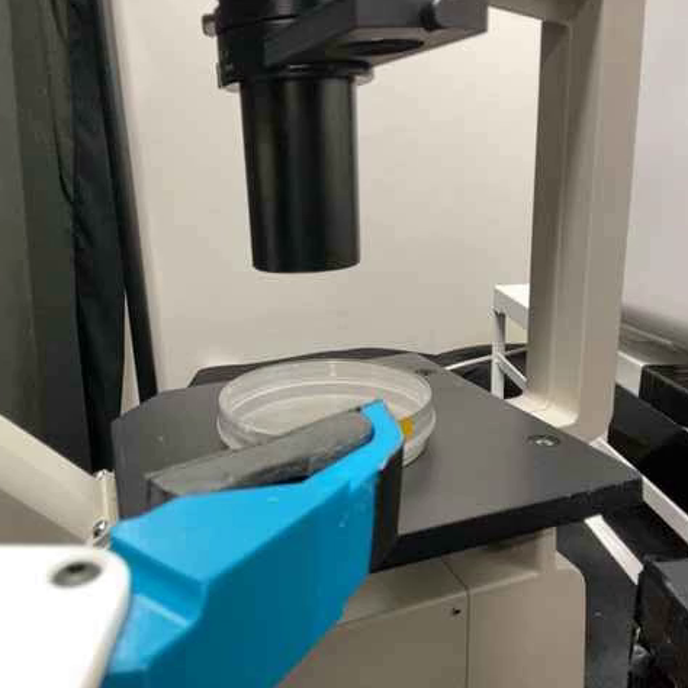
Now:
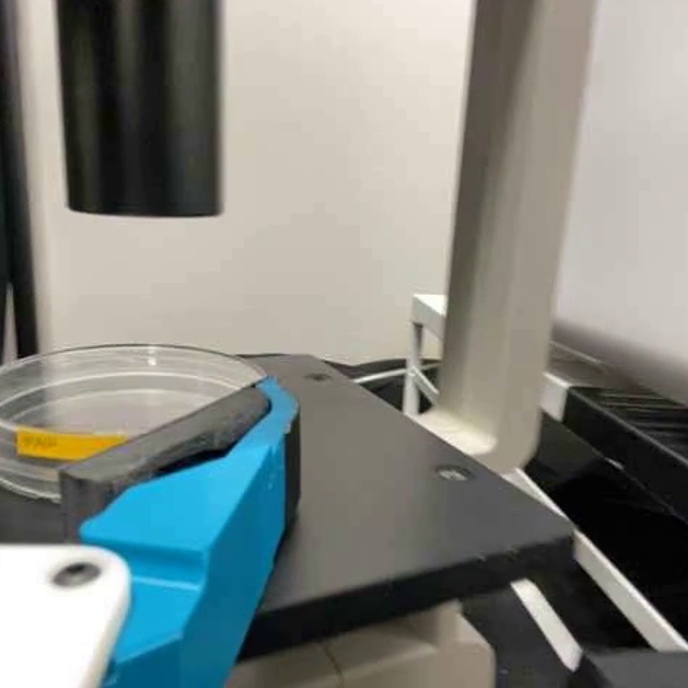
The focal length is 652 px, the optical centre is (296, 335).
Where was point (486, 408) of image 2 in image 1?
[569, 389]
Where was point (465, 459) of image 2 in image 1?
[553, 430]
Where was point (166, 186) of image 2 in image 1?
[323, 248]
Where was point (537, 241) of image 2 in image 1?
[602, 253]
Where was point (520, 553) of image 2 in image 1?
[597, 492]
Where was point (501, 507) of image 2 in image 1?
[582, 462]
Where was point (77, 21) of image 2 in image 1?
[260, 144]
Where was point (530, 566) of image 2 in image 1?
[606, 502]
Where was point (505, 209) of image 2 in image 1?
[573, 229]
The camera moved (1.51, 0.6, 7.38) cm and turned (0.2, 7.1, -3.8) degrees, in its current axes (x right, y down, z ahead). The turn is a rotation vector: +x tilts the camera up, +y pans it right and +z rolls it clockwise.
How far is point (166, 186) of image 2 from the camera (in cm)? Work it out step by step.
Match in image 1: (323, 248)
Lens distortion: small
Without the rotation = (323, 248) rotated by (-0.2, -7.1, 3.8) degrees = (248, 249)
Parallax in x = 248 - 166 = 82 px
Pixels from centre = 248 - 296 = -48 px
Depth = (focal length * move right - pixels from centre * move ahead) / parallax = (652 * 1.51 - (-48) * 7.38) / 82 = (984.52 - (-354.24)) / 82 = 1338.76 / 82 = 16.3 cm
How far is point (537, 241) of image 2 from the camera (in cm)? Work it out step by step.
Match in image 1: (602, 253)
Lens distortion: small
Without the rotation = (602, 253) rotated by (-0.2, -7.1, 3.8) degrees = (513, 276)
Parallax in y = 276 - 241 = 35 px
Pixels from centre = 276 - 335 = -59 px
Depth = (focal length * move down - pixels from centre * move ahead) / parallax = (652 * 0.6 - (-59) * 7.38) / 35 = (391.2 - (-435.42)) / 35 = 826.62 / 35 = 23.6 cm
